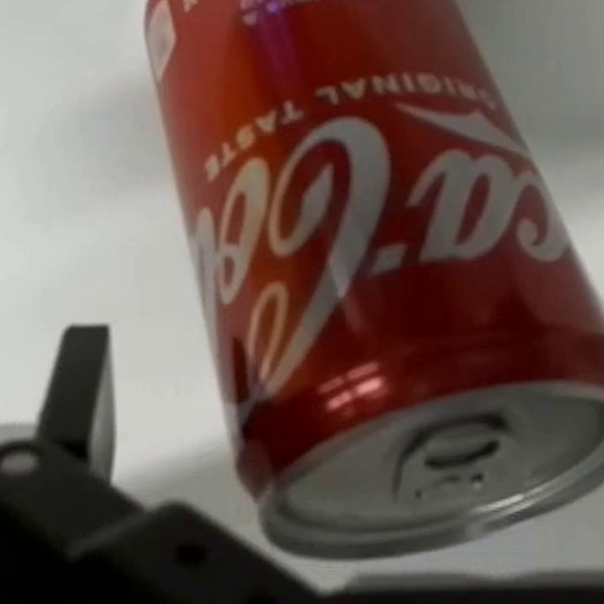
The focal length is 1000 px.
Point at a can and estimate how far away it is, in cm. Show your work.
Position in the image: (362, 160)
Endpoints: (192, 254), (541, 177)
Size in pixels = sqrt((541 - 192)^2 + (254 - 177)^2) = 357 px
Real size ≈ 5.7 cm
Distance = focal length * real size / size in pixels = 1000 * 5.7 / 357 = 16.0 cm
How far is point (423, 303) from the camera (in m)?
0.14
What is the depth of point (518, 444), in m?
0.14
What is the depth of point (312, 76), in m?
0.16
